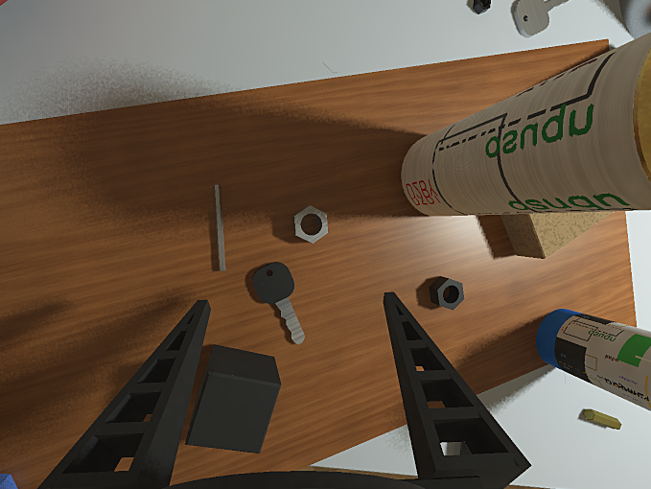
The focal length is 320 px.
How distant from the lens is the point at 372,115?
20.2cm

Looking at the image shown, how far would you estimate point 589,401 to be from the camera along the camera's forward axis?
0.268 meters

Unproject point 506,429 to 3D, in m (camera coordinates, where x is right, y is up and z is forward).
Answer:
(0.141, -0.143, 0.248)

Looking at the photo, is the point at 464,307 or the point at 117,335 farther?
the point at 464,307

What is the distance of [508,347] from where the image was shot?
242mm

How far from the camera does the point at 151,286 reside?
0.175 metres

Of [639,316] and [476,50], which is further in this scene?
[639,316]

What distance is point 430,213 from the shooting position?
0.203 meters

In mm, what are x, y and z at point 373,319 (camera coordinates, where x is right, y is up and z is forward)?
(32, -50, 211)

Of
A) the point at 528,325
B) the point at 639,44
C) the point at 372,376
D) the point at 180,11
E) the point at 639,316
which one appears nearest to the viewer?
the point at 639,44

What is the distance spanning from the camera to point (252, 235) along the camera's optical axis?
0.615 ft

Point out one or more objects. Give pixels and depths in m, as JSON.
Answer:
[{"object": "block", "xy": [235, 401], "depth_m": 0.155}, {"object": "bottle", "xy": [608, 356], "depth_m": 0.201}, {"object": "nut", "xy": [319, 219], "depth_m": 0.189}, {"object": "key", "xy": [279, 294], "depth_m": 0.190}, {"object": "can", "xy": [556, 144], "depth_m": 0.105}]

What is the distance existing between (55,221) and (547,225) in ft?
0.951

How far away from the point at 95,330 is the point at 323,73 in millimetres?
194

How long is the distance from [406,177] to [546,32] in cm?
15.9

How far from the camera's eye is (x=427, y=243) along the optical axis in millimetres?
218

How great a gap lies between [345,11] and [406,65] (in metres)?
0.049

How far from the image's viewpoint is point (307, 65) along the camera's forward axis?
19.0cm
